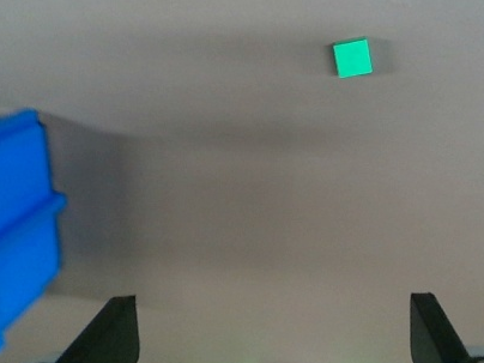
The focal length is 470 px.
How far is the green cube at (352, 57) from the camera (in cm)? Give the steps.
Physical span ≈ 3.7 cm
Endpoints: (349, 41), (356, 75)
Span in the image = √((356 - 349)² + (75 - 41)²) = 35 px
Distance = focal length · physical span / span in the image = 470 · 3.7 / 35 = 49.7 cm
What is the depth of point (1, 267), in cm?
51.5
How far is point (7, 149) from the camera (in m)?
0.518
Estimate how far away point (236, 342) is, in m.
0.662
